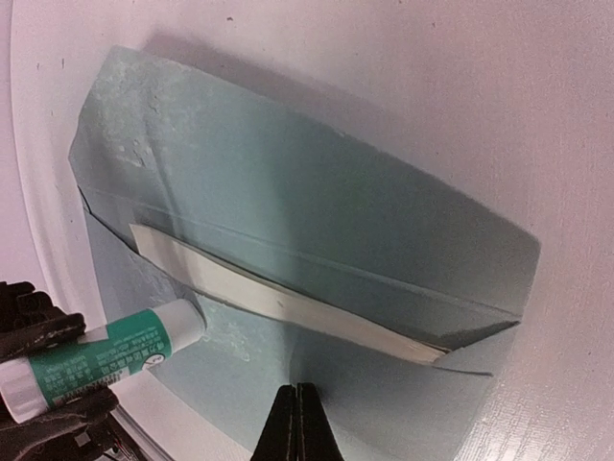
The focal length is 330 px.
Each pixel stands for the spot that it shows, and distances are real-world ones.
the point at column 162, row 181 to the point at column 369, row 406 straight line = 0.098 metres
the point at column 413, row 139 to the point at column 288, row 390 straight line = 0.073 metres
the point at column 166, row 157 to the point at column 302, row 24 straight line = 0.064 metres
